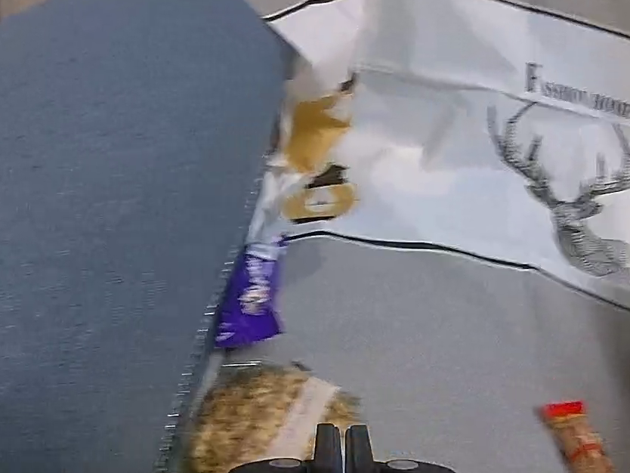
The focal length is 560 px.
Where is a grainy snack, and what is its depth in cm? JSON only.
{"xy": [254, 417], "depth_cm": 26.1}
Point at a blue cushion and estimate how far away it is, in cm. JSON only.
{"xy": [5, 221], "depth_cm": 14.1}
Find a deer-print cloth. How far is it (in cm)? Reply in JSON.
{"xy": [572, 175], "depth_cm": 50.8}
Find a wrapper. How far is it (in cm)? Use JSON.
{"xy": [251, 300], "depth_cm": 31.5}
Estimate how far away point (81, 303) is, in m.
0.151
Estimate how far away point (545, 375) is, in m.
0.337
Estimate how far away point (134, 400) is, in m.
0.172
